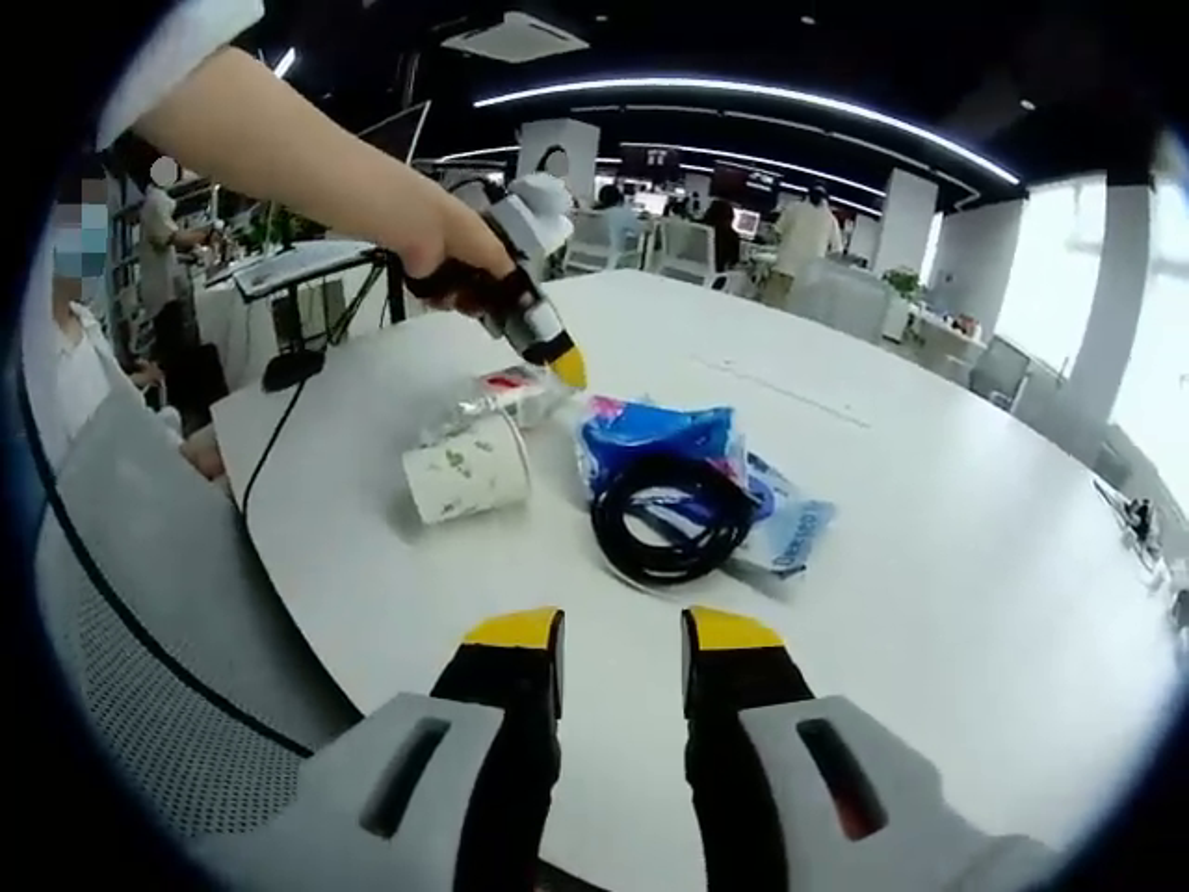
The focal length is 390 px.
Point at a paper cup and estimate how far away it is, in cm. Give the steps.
Position in the image: (472, 472)
Endpoints: (457, 433), (479, 512)
Span in pixels = sqrt((479 - 457)^2 + (512 - 433)^2) = 82 px
Actual span ≈ 5.6 cm
Distance from the camera = focal length * actual span / span in pixels = 390 * 5.6 / 82 = 26.6 cm
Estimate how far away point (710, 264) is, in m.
2.462
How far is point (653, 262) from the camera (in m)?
3.092
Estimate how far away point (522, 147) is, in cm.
430.4
